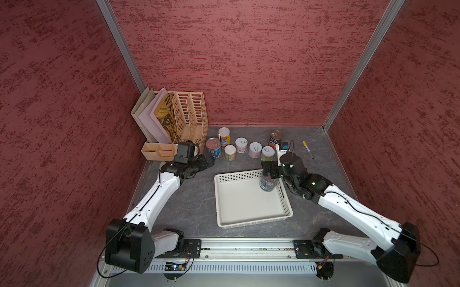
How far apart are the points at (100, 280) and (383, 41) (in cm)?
158.5
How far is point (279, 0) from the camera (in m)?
0.709
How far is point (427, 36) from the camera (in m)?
0.613
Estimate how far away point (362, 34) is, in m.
0.815
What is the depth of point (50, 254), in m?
0.529
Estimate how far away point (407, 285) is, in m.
0.683
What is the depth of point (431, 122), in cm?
59.8
